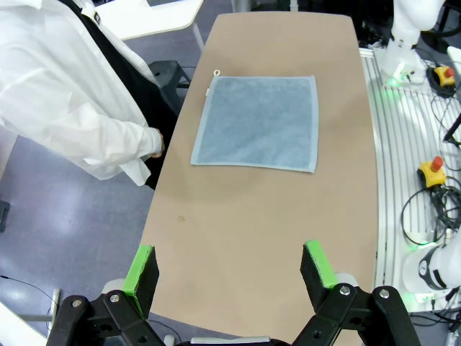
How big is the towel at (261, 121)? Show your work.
True size ≈ 35.2 cm
Edge pixels: (201, 117), (318, 125)
Size in the image = √((318 − 201)² + (125 − 117)²) = 117 px
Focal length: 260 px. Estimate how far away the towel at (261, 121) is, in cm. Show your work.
Depth = focal length × true size ÷ size in the image = 260 × 35.2 ÷ 117 = 78.2 cm
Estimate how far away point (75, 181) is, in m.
1.958
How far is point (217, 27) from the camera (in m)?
1.001
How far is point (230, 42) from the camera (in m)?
0.932
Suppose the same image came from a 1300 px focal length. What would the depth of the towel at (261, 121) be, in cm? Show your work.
Depth = focal length × true size ÷ size in the image = 1300 × 35.2 ÷ 117 = 391.1 cm
